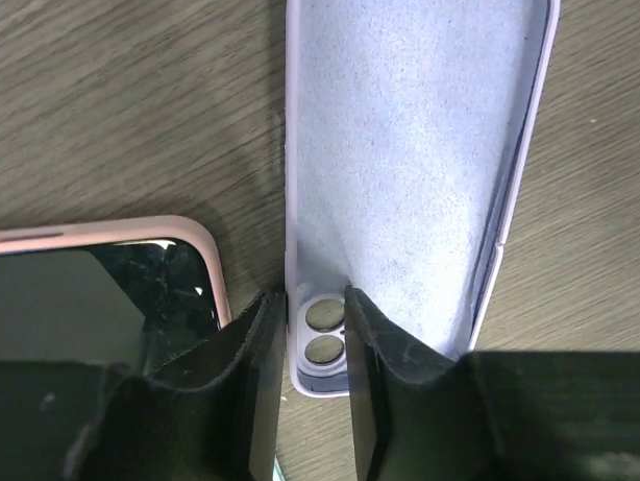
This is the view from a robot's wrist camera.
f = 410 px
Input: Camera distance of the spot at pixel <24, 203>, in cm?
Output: Looks like 12.5 centimeters.
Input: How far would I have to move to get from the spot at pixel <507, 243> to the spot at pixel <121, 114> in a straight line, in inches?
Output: Estimated: 5.5 inches.
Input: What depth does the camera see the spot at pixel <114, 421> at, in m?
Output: That's 0.032 meters.
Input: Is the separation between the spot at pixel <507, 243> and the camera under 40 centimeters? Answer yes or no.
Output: Yes.
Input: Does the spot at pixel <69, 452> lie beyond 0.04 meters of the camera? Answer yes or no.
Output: No.
